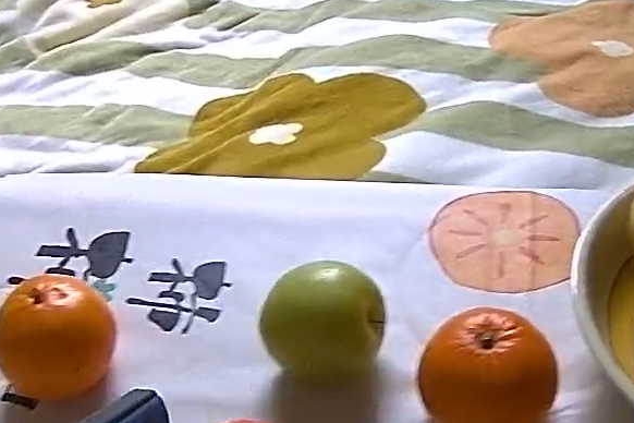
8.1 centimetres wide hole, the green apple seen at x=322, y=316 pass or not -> yes
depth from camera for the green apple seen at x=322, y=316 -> 33.4 centimetres
